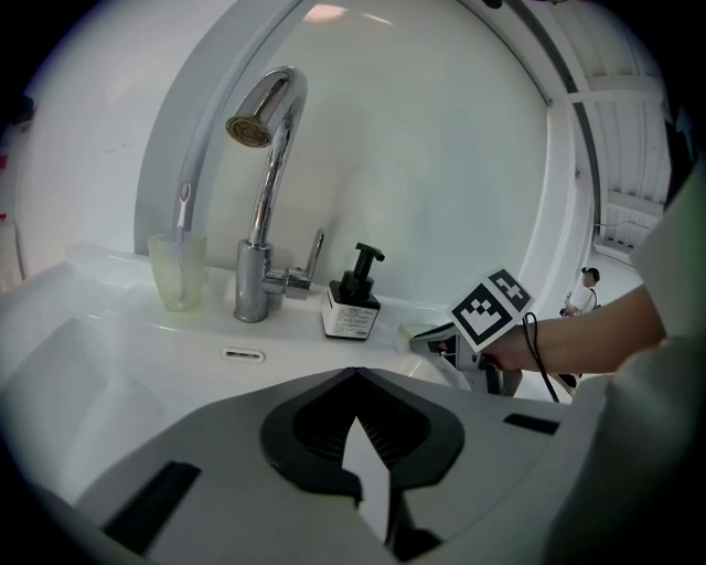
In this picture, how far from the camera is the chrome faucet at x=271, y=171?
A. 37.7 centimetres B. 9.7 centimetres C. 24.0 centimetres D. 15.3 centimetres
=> D
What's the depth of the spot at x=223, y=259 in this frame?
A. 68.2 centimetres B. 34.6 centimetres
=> B
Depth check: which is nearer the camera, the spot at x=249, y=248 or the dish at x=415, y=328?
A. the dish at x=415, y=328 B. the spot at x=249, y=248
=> B
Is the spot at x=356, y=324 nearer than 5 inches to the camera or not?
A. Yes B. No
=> B
